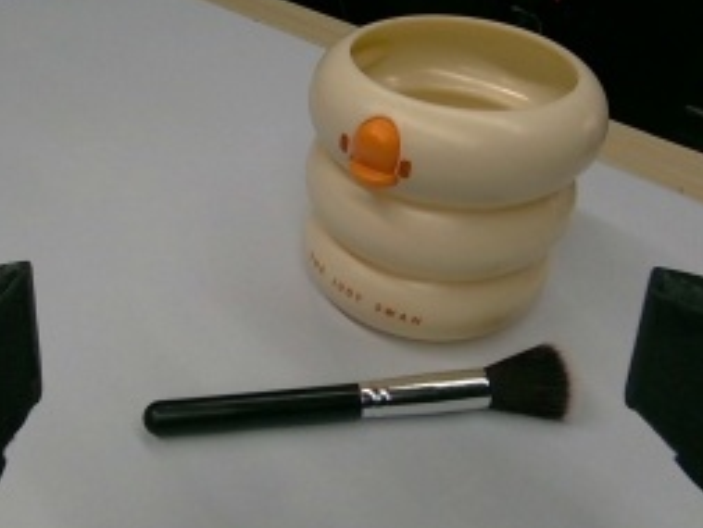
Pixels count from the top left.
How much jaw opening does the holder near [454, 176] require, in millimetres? 91 millimetres.
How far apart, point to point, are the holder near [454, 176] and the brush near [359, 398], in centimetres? 8 centimetres.
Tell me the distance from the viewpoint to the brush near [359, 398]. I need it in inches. 8 inches.
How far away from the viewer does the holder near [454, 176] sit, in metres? 0.18 metres.
